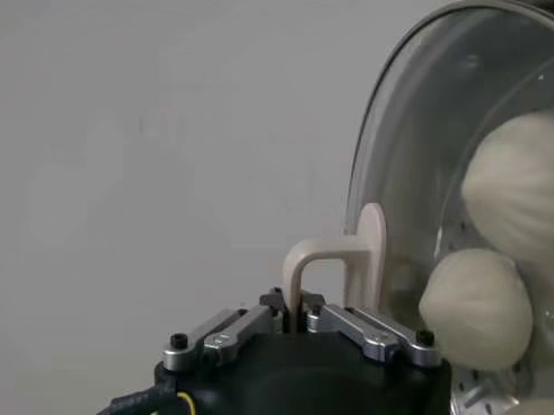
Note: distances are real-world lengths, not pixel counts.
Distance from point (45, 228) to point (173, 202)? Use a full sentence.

The direct distance between point (173, 202) and point (45, 228) works out to 16.7 cm.

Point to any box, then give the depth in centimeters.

I'd need a view that shows the box, and this one doesn't.

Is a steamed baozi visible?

Yep

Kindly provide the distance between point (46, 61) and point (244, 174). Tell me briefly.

From point (46, 61) to point (244, 174) it is 28.2 cm.

